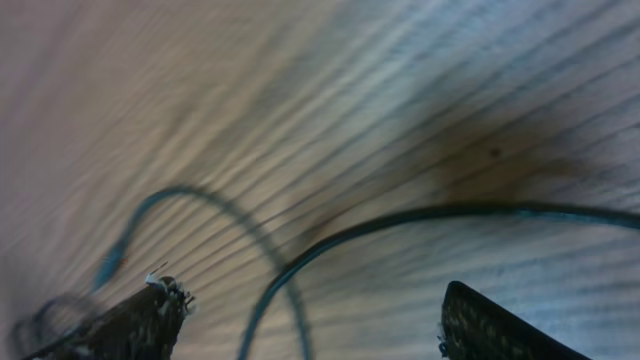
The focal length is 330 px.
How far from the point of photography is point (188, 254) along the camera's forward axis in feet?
0.630

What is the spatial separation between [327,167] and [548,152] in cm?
8.0

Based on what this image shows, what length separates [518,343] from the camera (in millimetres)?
62

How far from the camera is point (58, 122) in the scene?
0.223 meters

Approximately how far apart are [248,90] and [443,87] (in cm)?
8.5

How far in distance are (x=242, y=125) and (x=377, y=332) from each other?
0.379 ft

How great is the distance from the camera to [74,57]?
0.659ft

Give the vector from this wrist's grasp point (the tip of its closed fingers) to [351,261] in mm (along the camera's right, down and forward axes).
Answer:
(16, 3, 51)

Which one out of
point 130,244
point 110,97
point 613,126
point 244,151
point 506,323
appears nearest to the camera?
point 506,323

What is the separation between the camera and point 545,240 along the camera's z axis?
0.112 meters

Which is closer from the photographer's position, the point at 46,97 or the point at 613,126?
the point at 613,126

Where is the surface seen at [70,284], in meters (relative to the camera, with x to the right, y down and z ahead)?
(-0.200, 0.086, 0.261)

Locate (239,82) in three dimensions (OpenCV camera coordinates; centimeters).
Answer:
(-3.7, -4.5, 15.2)

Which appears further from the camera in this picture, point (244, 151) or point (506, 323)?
point (244, 151)

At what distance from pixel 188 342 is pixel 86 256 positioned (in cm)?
10.7

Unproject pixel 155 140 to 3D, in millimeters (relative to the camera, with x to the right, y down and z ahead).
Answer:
(-93, -21, 185)

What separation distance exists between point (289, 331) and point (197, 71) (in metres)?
0.142

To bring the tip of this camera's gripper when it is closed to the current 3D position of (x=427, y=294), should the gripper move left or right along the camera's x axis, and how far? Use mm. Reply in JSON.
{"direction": "right", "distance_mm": 46}

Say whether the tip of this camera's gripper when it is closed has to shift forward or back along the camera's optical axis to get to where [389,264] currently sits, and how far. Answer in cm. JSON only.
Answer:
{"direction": "forward", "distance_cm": 4.4}

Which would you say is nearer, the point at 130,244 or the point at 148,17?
the point at 148,17

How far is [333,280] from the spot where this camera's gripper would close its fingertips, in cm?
6.0

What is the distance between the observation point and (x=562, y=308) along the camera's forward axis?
0.114 metres

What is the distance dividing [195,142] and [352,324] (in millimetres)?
121

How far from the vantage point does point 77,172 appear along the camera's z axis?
225 mm

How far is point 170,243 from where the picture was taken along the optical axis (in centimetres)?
19.7

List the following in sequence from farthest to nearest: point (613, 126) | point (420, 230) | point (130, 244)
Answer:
point (130, 244), point (420, 230), point (613, 126)

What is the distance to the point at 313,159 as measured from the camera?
144mm
